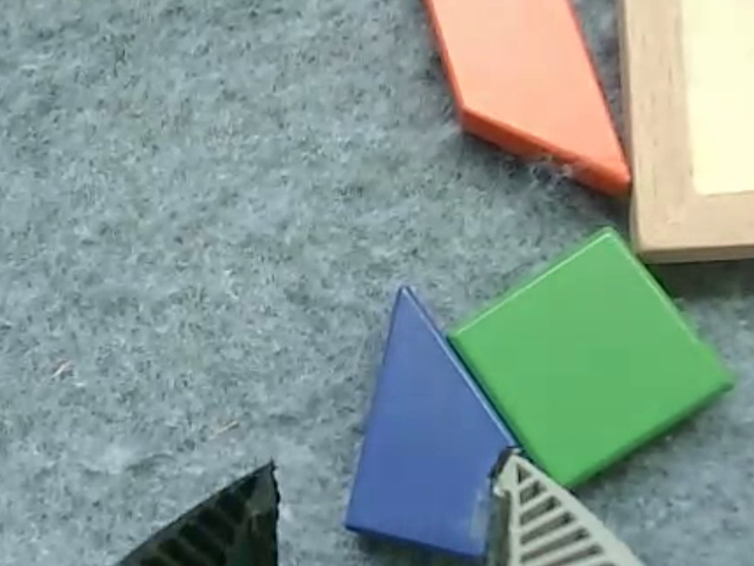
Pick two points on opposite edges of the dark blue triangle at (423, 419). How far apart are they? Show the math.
Actual span: about 2.6 cm
Edge pixels: (371, 407), (516, 442)
Apparent span = sqrt((516 - 371)^2 + (442 - 407)^2) = 149 px
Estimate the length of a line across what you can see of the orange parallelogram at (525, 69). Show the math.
Actual span: about 2.6 cm
Edge pixels: (453, 94), (588, 49)
Apparent span = sqrt((588 - 453)^2 + (94 - 49)^2) = 142 px
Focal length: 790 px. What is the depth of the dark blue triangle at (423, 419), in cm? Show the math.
Distance = focal length * actual span / apparent span = 790 * 2.6 / 149 = 13.8 cm
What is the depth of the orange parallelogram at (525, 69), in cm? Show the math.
Distance = focal length * actual span / apparent span = 790 * 2.6 / 142 = 14.5 cm
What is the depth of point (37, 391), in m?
0.174
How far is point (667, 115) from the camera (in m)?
0.142
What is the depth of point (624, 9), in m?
0.148
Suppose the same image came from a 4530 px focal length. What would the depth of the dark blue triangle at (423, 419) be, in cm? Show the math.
Distance = focal length * actual span / apparent span = 4530 * 2.6 / 149 = 79.0 cm
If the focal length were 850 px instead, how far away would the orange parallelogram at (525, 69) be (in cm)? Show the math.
Distance = focal length * actual span / apparent span = 850 * 2.6 / 142 = 15.6 cm
